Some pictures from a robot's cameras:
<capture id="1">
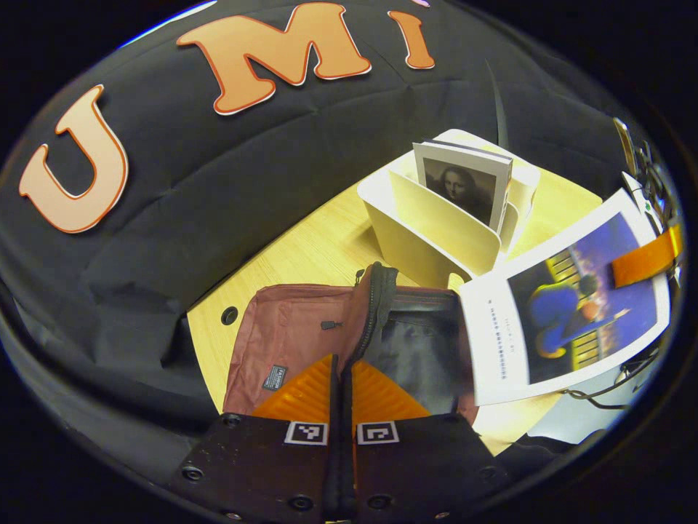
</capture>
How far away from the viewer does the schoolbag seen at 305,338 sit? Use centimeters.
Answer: 35.4
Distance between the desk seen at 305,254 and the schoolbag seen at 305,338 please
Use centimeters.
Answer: 27.0
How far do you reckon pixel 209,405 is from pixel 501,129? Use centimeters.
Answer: 179.2
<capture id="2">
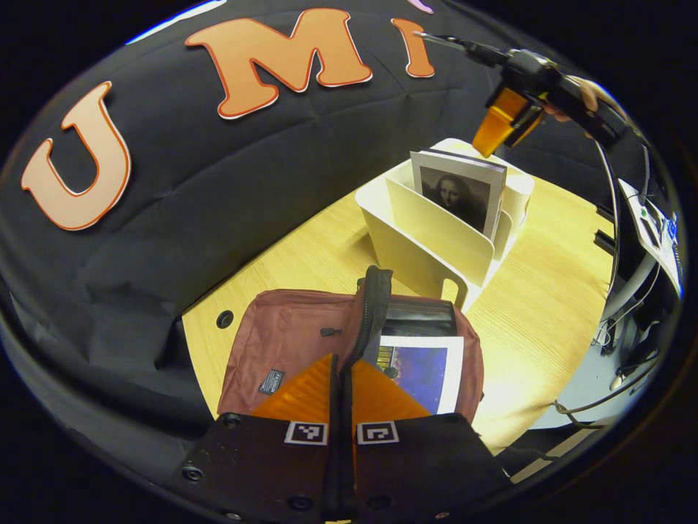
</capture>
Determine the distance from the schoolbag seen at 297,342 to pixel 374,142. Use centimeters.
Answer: 57.3
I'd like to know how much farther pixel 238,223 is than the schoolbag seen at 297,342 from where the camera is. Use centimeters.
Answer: 12.2
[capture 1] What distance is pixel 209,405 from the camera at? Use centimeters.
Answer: 46.0
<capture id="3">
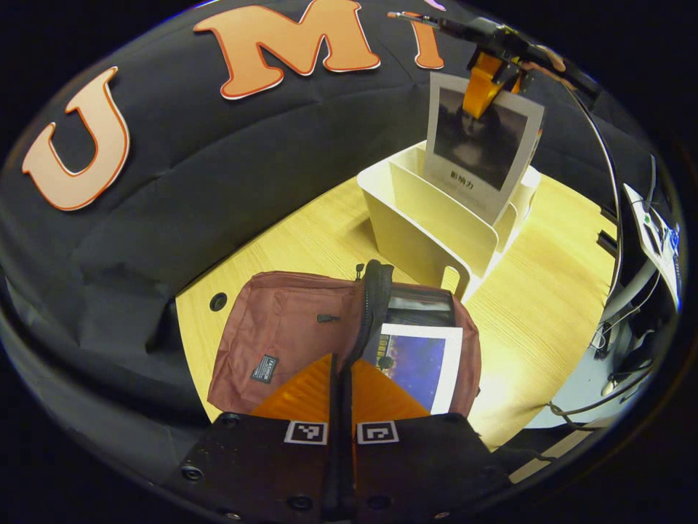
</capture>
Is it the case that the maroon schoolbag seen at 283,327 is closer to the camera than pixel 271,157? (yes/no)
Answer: Yes
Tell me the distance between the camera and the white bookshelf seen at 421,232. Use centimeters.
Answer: 31.5
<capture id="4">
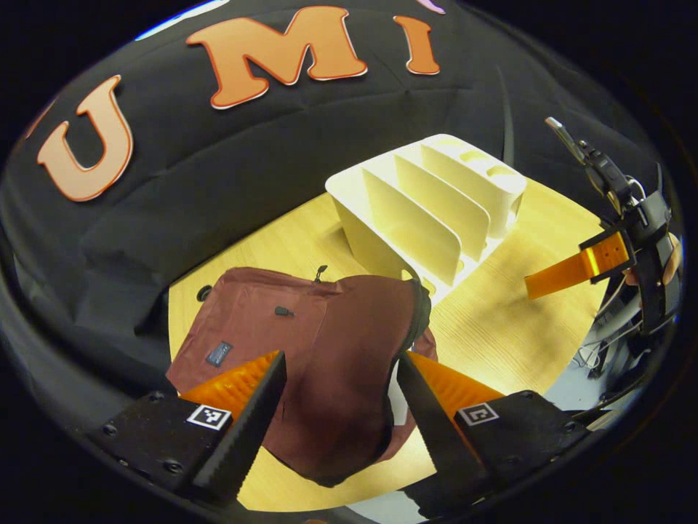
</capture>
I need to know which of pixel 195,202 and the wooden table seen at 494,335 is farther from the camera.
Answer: pixel 195,202
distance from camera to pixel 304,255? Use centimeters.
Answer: 53.8
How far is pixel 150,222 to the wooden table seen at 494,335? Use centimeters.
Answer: 75.3
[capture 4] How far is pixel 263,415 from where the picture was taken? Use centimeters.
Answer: 8.4
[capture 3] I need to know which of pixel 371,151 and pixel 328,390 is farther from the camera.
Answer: pixel 371,151
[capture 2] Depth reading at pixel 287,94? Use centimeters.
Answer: 31.7
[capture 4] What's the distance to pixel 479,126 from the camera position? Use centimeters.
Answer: 70.8
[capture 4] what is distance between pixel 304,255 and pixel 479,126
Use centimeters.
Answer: 93.0
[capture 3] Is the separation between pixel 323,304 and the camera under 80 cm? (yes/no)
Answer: Yes
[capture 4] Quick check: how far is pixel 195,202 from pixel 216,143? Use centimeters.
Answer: 16.4
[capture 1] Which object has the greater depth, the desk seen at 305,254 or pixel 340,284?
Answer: desk seen at 305,254
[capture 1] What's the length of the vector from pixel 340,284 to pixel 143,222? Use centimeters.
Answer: 44.2
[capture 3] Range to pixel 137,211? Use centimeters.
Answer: 30.0
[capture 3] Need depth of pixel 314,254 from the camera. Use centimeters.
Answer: 52.7
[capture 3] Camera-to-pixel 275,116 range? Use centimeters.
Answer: 34.4
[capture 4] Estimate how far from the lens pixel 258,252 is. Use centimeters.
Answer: 57.5
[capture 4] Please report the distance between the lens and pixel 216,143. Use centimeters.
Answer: 36.1
